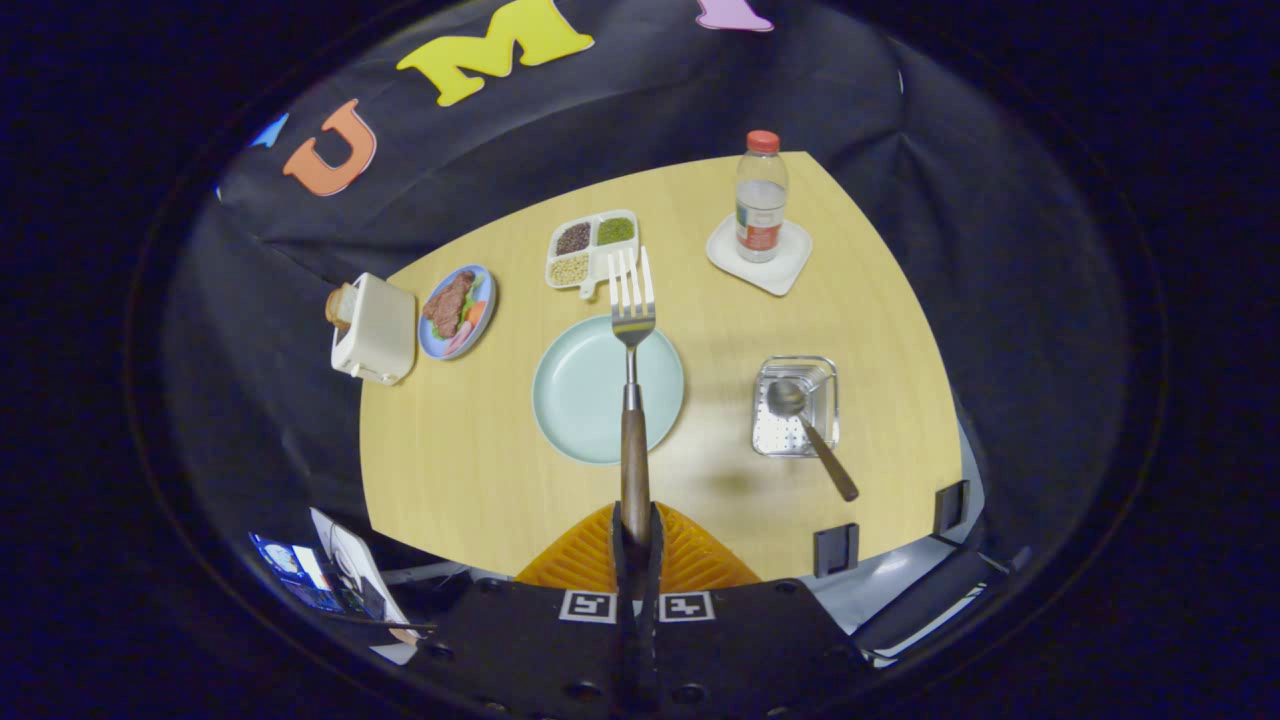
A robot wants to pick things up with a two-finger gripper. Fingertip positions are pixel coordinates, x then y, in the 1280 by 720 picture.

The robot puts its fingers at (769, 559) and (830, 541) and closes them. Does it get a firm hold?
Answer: No

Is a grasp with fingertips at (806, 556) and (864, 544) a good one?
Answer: Yes

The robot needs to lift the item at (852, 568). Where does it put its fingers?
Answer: [[805, 559], [863, 543]]

